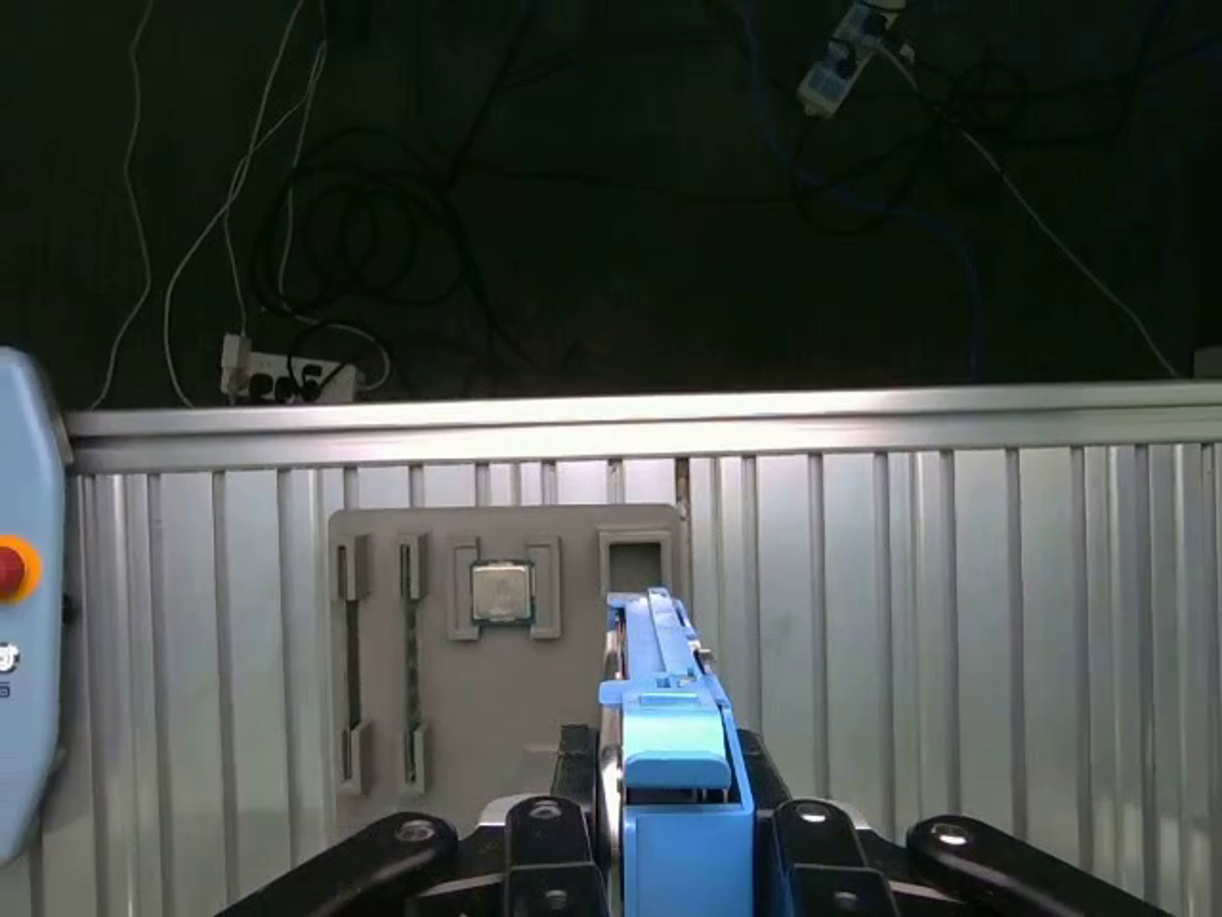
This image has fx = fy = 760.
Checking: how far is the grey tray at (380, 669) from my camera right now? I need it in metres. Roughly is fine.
0.44 metres
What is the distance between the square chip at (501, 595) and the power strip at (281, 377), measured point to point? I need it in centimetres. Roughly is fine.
100 centimetres
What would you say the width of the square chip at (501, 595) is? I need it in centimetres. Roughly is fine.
3 centimetres
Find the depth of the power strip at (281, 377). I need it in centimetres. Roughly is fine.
128 centimetres
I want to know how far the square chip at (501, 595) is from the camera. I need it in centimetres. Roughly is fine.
43 centimetres
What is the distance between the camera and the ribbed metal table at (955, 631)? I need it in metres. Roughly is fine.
0.46 metres
